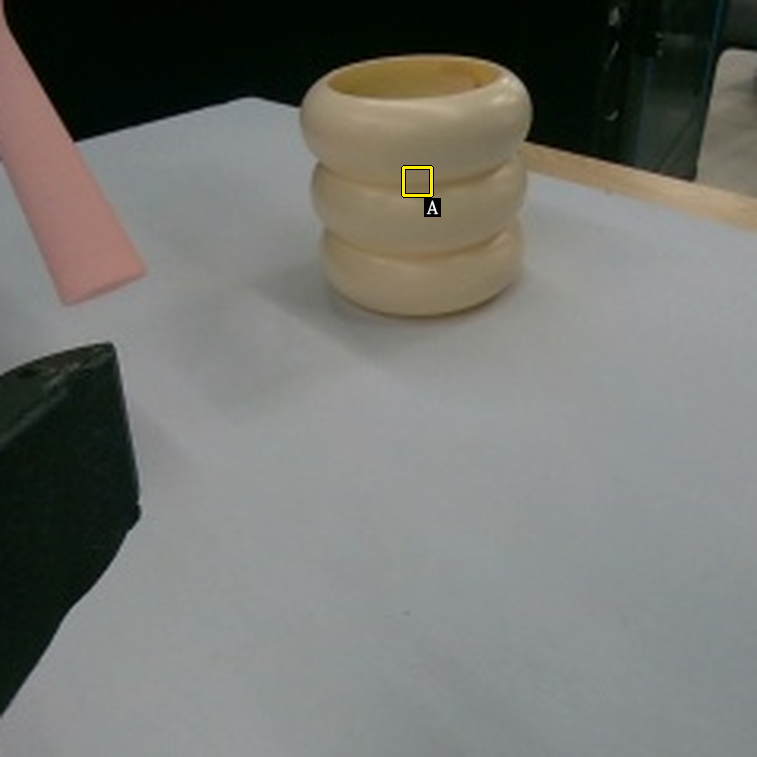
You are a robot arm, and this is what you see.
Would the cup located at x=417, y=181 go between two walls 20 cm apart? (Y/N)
Y

